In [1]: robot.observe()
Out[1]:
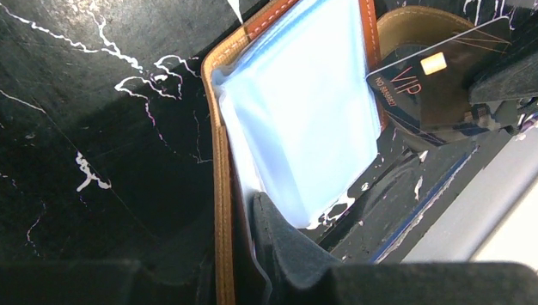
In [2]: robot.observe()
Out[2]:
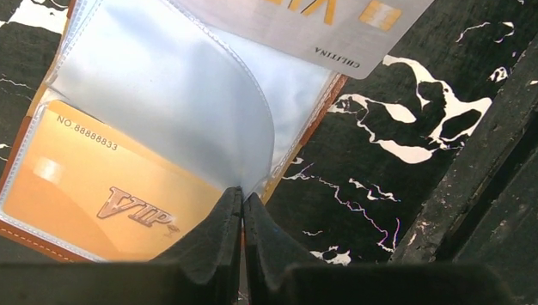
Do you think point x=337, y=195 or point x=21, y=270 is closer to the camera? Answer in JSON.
{"estimate": "point x=21, y=270"}
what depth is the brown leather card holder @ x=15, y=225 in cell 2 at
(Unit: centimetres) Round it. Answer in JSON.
{"estimate_cm": 15}
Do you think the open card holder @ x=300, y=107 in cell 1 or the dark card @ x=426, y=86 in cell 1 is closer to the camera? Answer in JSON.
{"estimate": "open card holder"}
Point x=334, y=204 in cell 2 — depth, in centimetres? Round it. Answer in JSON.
{"estimate_cm": 18}
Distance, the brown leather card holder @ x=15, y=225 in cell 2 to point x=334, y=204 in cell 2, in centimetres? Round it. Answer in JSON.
{"estimate_cm": 14}
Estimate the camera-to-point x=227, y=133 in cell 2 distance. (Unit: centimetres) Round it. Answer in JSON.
{"estimate_cm": 14}
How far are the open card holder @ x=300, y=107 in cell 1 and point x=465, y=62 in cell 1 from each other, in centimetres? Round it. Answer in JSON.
{"estimate_cm": 8}
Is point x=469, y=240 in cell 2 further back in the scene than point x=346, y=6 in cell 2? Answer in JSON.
{"estimate": true}
